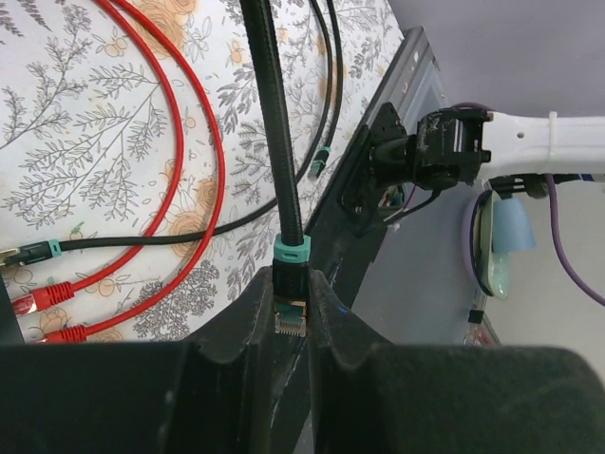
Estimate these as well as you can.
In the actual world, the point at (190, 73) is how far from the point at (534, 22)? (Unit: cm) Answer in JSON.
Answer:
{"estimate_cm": 53.7}
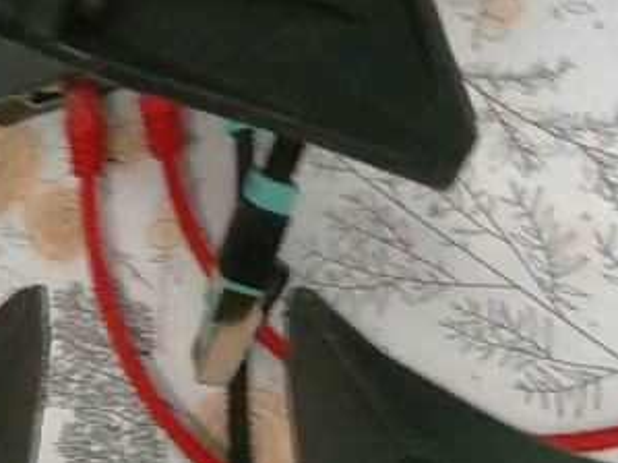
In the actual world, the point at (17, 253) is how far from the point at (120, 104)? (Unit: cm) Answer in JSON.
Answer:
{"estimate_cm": 6.9}
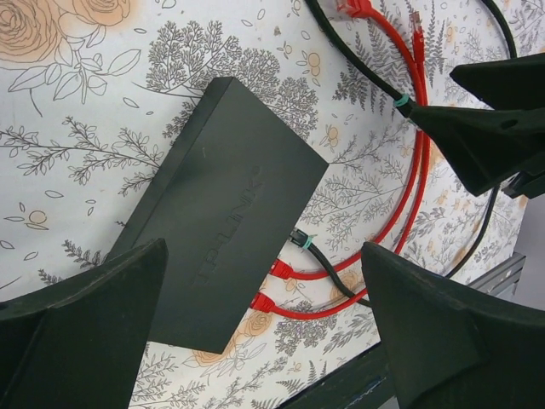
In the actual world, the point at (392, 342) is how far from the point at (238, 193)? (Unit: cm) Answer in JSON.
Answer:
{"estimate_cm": 12.5}
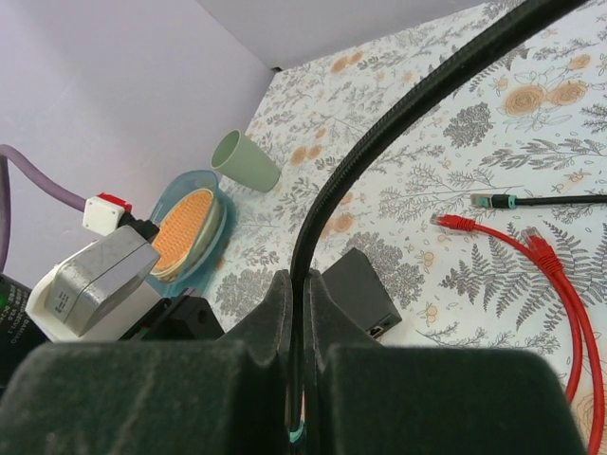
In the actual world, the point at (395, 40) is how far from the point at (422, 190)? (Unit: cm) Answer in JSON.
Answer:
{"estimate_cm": 32.1}
